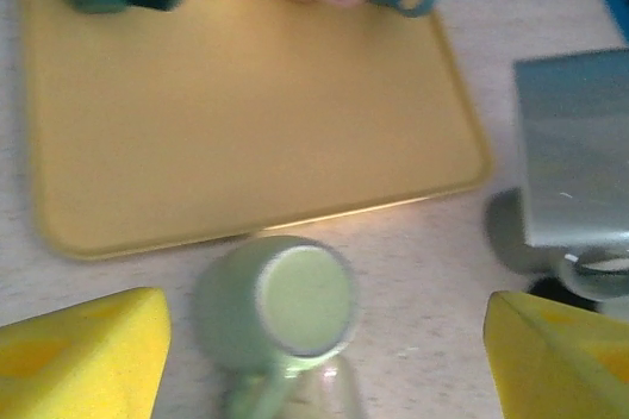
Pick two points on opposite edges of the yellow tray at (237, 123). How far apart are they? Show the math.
True size ≈ 37.9 cm
Opposite edges: (26, 93), (455, 61)
Size in the image = √((455 - 26)² + (93 - 61)²) = 430 px
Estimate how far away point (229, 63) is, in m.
0.376
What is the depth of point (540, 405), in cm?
7.1
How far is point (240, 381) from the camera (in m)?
0.282
